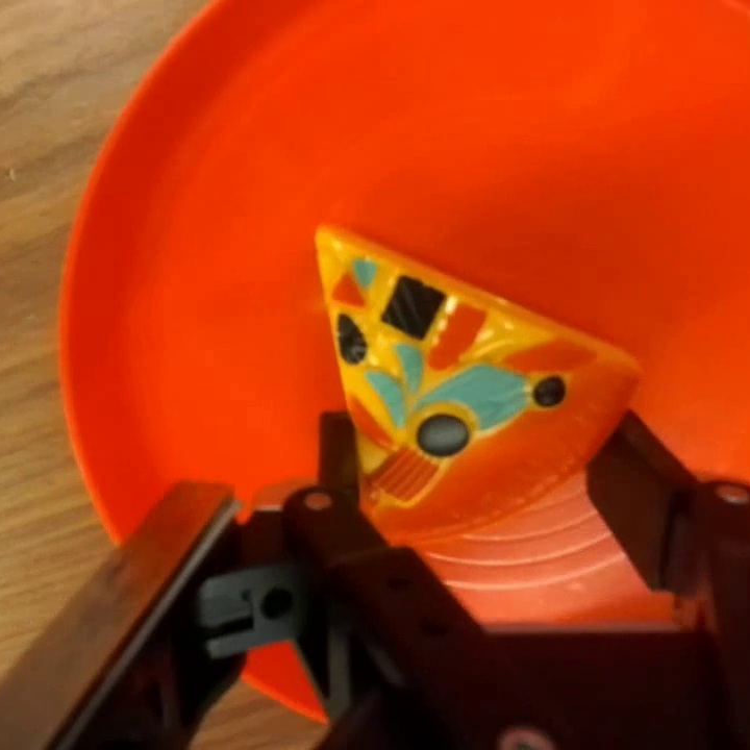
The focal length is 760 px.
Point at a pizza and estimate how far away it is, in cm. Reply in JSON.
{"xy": [476, 392], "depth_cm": 15.3}
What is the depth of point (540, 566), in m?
0.19
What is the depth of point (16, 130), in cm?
17.5
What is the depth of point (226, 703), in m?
0.23
